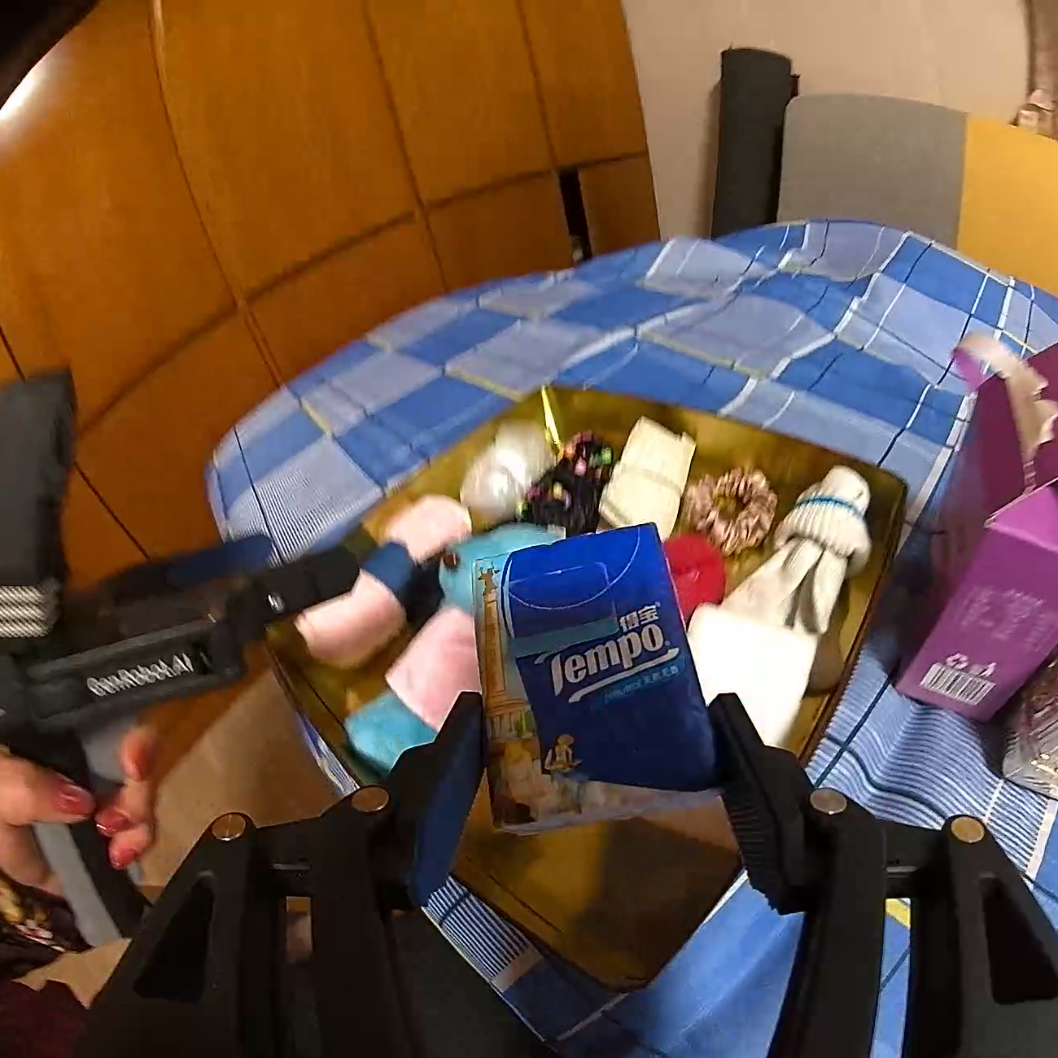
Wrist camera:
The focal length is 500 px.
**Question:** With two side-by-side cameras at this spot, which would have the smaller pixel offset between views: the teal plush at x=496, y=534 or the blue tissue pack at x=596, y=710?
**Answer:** the teal plush

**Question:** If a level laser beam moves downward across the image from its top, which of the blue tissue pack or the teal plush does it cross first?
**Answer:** the teal plush

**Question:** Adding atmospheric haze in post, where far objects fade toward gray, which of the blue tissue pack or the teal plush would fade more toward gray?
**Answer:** the teal plush

